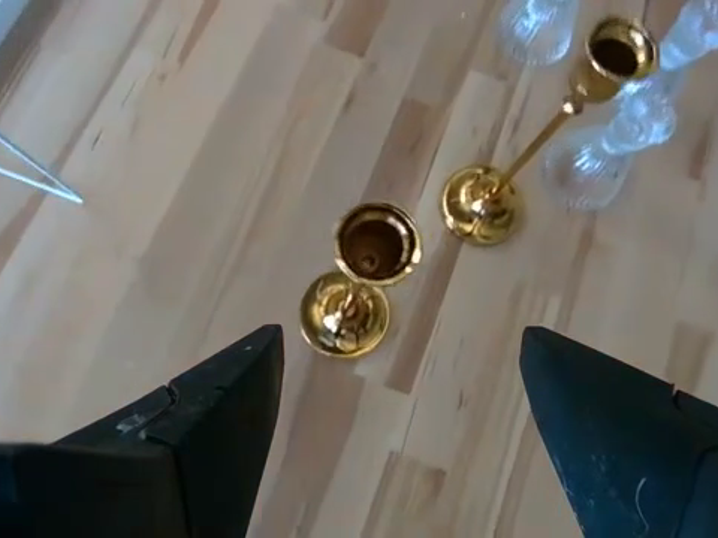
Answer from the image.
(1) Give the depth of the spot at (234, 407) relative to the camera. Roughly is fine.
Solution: 0.08 m from the camera.
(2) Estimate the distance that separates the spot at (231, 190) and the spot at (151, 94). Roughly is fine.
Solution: Straight line: 0.11 m.
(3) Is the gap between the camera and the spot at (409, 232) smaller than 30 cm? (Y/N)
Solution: Y
